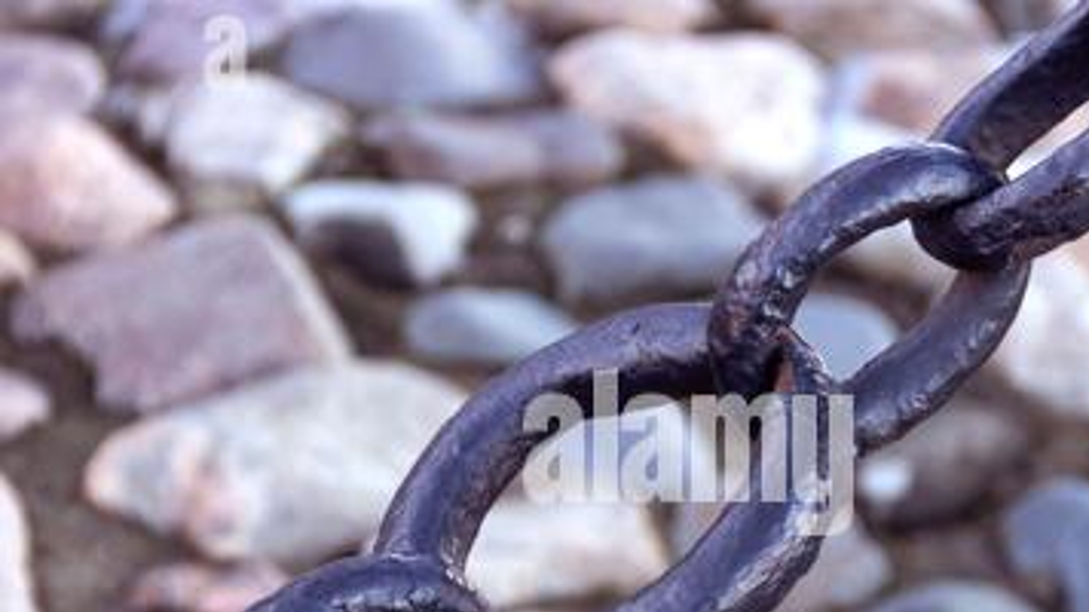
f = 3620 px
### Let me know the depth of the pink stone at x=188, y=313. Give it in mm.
I'd estimate 1693 mm.

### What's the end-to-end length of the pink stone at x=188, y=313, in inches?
My estimate is 5.8 in.

